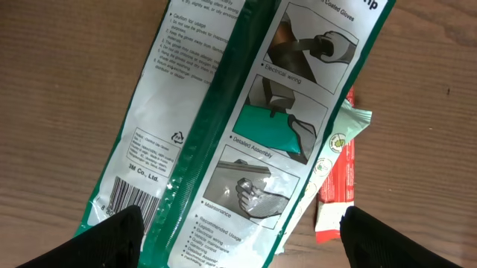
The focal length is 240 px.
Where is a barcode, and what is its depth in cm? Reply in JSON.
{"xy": [127, 196], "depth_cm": 16.5}
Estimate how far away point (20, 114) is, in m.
0.171
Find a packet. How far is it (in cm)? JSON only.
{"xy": [219, 144], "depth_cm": 15.3}
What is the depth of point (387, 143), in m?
0.192
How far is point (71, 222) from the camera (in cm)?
18.3
